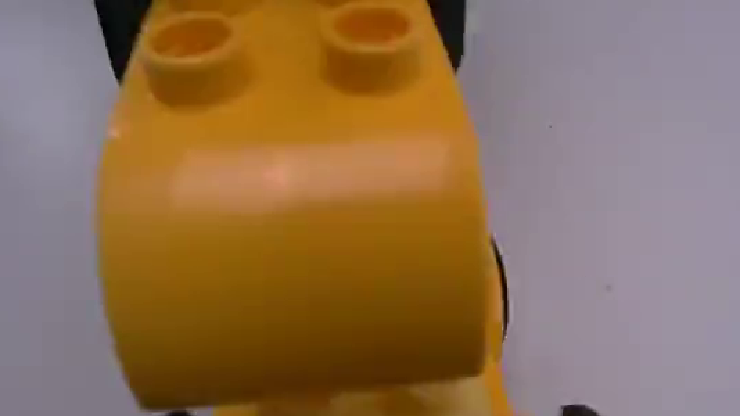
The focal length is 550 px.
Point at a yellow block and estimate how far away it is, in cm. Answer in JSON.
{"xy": [293, 232], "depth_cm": 4.3}
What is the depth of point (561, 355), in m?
0.125
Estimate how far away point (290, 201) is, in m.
0.043
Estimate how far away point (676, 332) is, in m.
0.130
